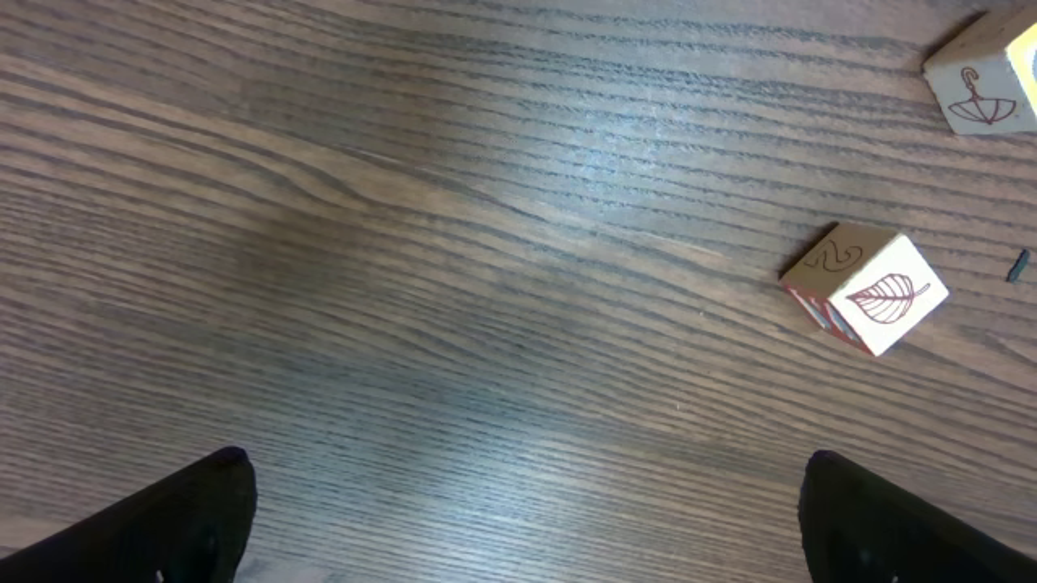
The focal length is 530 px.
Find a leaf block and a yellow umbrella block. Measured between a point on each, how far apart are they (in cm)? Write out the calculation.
Leaf block: pixel (869, 292), depth ≈ 16.6 cm
Yellow umbrella block: pixel (985, 89), depth ≈ 16.3 cm
Offset in the image plane ≈ 7.3 cm
Depth offset = 16.6 - 16.3 = 0.3 cm
Distance = sqrt(offset in the image plane^2 + depth offset^2) = sqrt(7.3^2 + 0.3^2) = 7.3 cm
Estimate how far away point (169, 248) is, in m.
0.175
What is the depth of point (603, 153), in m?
0.179
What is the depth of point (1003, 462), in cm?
22.2
